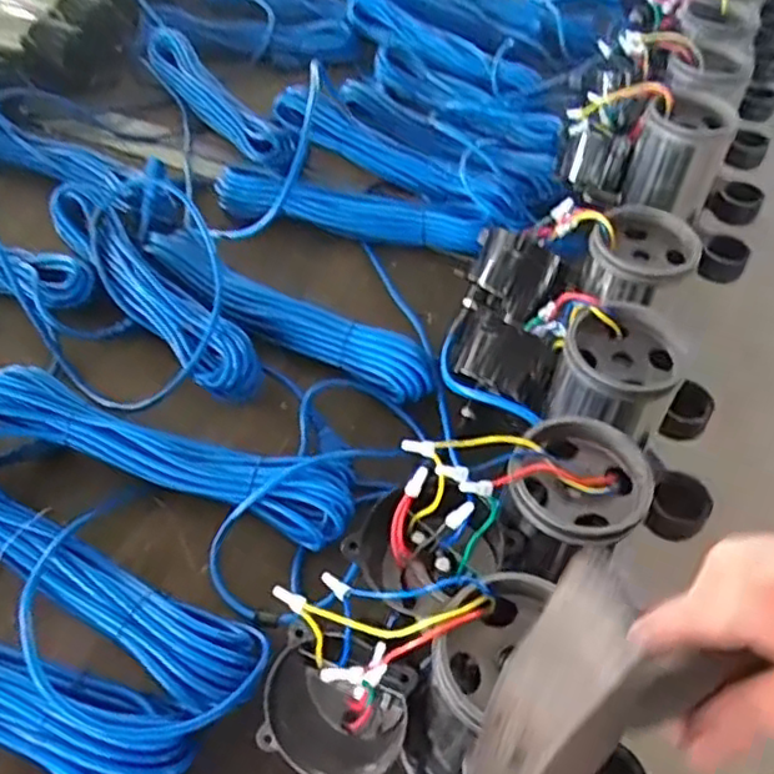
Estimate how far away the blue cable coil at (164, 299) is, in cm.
77.4
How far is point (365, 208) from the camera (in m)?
0.860
